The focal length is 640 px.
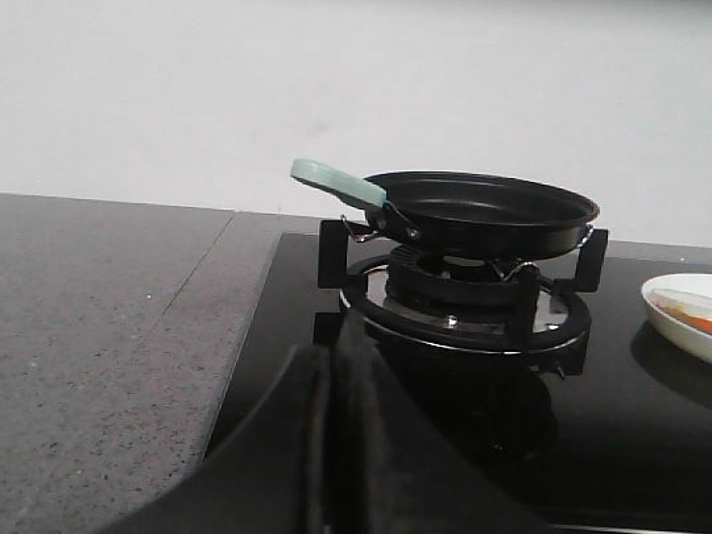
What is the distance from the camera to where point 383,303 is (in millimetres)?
448

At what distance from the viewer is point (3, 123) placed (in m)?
0.696

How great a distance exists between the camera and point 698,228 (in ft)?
2.498

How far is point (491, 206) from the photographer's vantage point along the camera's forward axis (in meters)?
0.527

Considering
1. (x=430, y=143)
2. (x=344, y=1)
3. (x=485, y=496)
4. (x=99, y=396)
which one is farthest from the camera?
(x=430, y=143)

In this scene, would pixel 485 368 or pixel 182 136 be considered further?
pixel 182 136

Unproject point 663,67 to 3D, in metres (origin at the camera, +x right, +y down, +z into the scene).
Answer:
(0.331, -0.215, 0.703)

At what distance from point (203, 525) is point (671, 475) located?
0.293 meters

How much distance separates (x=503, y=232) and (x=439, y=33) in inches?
14.91

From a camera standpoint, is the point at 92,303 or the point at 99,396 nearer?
the point at 99,396

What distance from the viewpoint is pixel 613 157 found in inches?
28.85

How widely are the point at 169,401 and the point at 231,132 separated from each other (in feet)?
1.437

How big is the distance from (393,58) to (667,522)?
21.20 inches

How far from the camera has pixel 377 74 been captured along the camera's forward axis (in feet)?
2.276

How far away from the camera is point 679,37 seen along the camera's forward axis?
2.275ft

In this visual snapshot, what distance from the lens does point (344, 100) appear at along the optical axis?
2.300 ft

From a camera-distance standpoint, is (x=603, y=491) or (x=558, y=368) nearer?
(x=603, y=491)

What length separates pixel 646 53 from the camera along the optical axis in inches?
27.45

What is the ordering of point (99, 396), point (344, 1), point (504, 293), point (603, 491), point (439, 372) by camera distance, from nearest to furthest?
point (603, 491) → point (99, 396) → point (439, 372) → point (504, 293) → point (344, 1)

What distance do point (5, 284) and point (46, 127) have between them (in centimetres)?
29.3

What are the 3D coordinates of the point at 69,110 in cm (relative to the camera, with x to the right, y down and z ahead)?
(-31.1, -17.0, 69.3)

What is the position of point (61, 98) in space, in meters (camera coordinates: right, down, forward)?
(-0.318, -0.182, 0.688)

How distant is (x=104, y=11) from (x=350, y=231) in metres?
0.414
